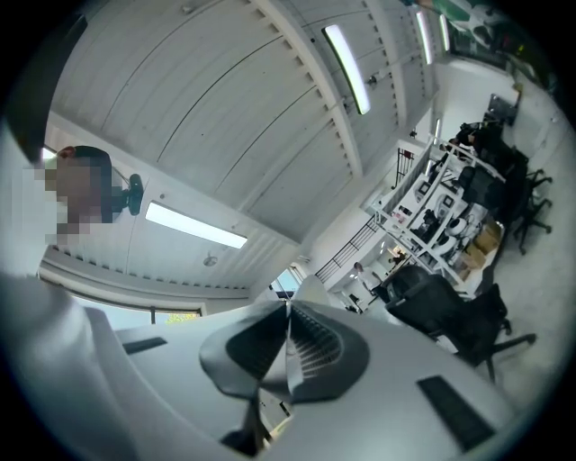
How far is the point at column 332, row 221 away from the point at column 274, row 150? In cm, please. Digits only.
179.1
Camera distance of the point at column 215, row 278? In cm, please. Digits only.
242.8
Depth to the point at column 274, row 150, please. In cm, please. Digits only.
149.7
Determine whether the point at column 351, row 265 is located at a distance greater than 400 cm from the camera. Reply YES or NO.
YES
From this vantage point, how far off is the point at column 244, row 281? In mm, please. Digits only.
2993
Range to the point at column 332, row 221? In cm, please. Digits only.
271.5
